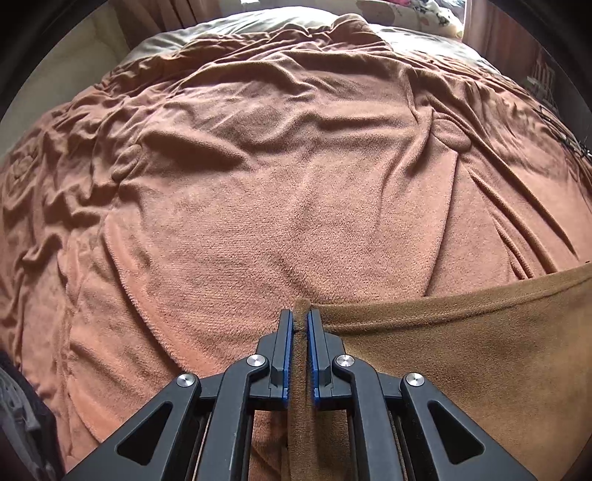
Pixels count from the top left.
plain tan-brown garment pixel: 463,352
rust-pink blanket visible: Yes
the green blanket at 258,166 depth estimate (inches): Green blanket not visible
